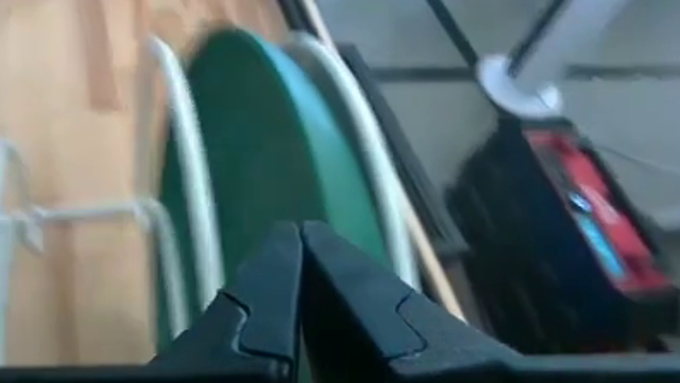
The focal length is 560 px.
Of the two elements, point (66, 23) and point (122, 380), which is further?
point (66, 23)

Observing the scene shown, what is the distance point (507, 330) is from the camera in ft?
4.52

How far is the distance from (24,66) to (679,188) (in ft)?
6.69

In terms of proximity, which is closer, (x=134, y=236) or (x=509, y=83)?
(x=134, y=236)

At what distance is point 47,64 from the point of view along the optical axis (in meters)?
0.45

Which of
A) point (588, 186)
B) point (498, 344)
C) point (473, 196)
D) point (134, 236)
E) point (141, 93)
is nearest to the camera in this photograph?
point (498, 344)

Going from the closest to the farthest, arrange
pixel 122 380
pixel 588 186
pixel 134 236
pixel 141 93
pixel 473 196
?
1. pixel 122 380
2. pixel 134 236
3. pixel 141 93
4. pixel 588 186
5. pixel 473 196

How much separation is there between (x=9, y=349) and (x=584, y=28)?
1796 millimetres

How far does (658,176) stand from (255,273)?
7.083 ft

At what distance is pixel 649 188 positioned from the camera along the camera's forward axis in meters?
1.93

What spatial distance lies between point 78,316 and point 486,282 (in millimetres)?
1204

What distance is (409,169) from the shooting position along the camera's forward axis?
93.3 centimetres

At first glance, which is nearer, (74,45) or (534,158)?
(74,45)

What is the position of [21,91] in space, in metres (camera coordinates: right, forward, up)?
(-0.265, 0.429, 0.082)

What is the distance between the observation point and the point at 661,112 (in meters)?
2.20

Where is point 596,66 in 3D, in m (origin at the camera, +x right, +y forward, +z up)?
(0.974, 2.279, 0.487)

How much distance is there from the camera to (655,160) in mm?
2023

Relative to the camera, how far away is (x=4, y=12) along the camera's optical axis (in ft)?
1.55

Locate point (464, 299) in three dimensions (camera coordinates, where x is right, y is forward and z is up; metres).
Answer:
(0.300, 1.469, -0.265)

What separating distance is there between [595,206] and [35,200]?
1.11 m

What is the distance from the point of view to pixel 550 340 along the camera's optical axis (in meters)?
1.26

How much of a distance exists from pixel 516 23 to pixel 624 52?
46.0 cm

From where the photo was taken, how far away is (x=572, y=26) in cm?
174.4
